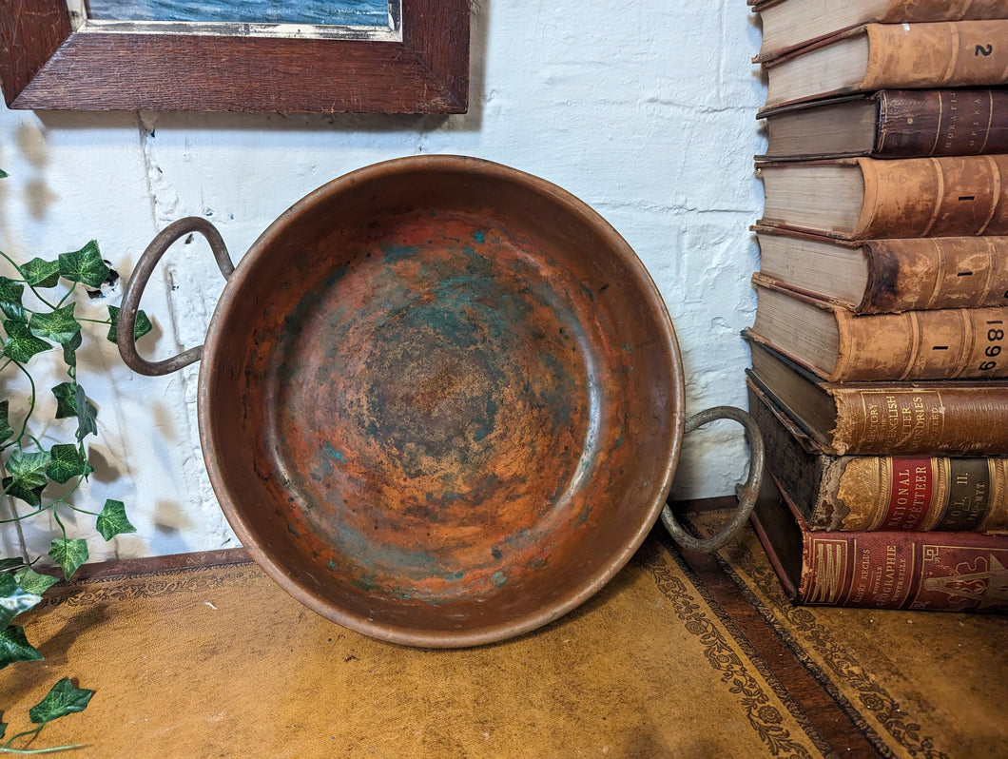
[request] In the real world, how long is the red label on spine in inches? A rough figure will do.
[reply] Approximately 2 inches.
[request] Quick check: width of the pan rim in inches? A rough figure will do.
[reply] Approximately 11 inches.
[request] So how far is the green leaf seen at (x=60, y=702) from the brass handle seen at (x=141, y=284) in inches? A rough figure will do.
[reply] Approximately 9 inches.
[request] Distance of the pan rim from the lens in inches? A rough figure will do.
[reply] Approximately 20 inches.
[request] How long would the brass handle seen at (x=141, y=284) be if I held it up to a ruler in inches? A rough figure will do.
[reply] Approximately 4 inches.
[request] Looking at the red label on spine, how wide is it in inches? A rough figure will do.
[reply] Approximately 1 inch.
[request] how far apart the copper pan seen at (x=436, y=398) and the red label on spine seen at (x=909, y=494)
Answer in inches. A rough figure will do.
[reply] Approximately 12 inches.
[request] When you look at this picture and think about how far things are from the camera, which would you say is nearer, the brass handle seen at (x=141, y=284) or the copper pan seen at (x=436, y=398)?
[reply] The brass handle.
